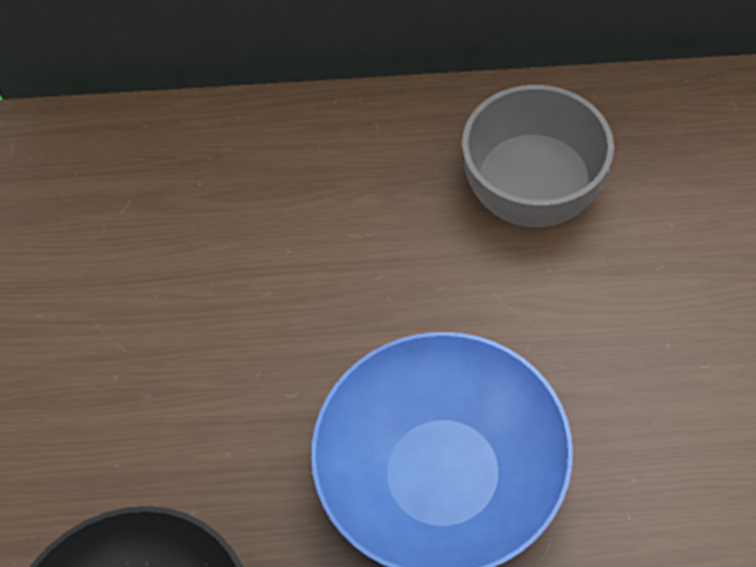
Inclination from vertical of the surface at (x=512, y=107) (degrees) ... 7
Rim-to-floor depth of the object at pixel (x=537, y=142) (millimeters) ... 37
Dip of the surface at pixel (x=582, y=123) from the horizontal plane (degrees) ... 81
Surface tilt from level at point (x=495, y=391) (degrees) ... 42
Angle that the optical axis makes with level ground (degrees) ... 59
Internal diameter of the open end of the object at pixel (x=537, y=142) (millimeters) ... 90
